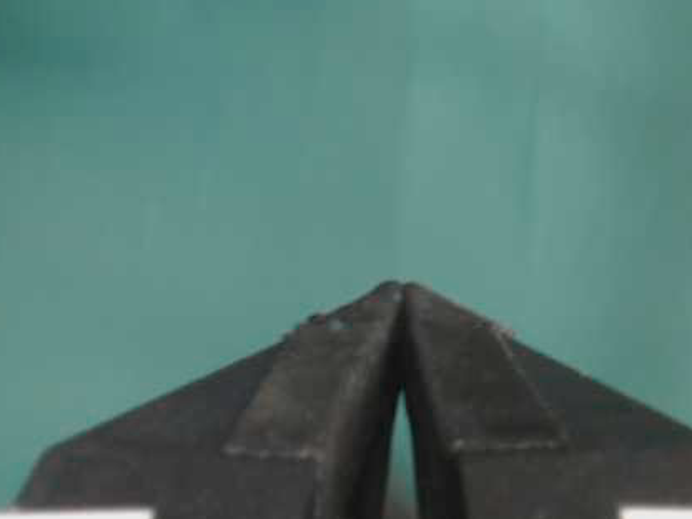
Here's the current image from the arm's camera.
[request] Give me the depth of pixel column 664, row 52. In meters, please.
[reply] I'd say 0.441 m.
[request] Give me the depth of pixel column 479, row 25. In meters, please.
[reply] I'd say 0.437 m.
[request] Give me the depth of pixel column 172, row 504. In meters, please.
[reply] I'd say 0.090 m.
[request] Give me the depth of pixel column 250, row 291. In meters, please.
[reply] I'd say 0.445 m.
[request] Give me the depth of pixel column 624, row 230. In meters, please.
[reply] I'd say 0.449 m.
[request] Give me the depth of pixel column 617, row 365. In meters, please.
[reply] I'd say 0.457 m.
